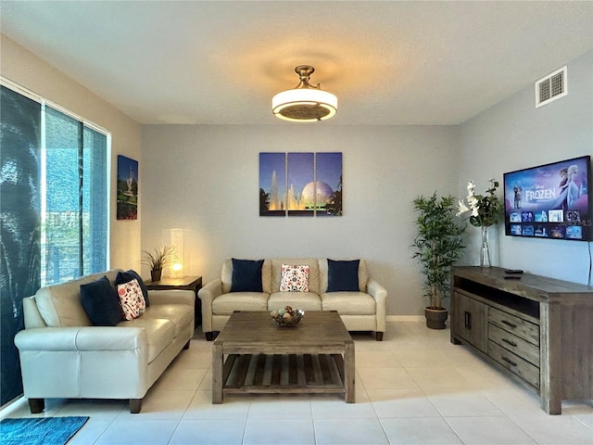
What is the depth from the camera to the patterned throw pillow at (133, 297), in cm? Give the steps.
Edge pixels: (125, 282), (137, 317)
Actual span across the view ≈ 35.0 cm
Span in pixels = √((137 - 125)² + (317 - 282)²) = 37 px
Focal length ≈ 360 px
Distance from the camera = focal length × actual span / span in pixels = 360 × 35.0 / 37 = 340.5 cm
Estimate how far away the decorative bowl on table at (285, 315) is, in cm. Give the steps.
Edge pixels: (271, 315), (304, 315)
Actual span across the view ≈ 30.0 cm
Span in pixels = 304 - 271 = 33 px
Distance from the camera = focal length × actual span / span in pixels = 360 × 30.0 / 33 = 327.3 cm
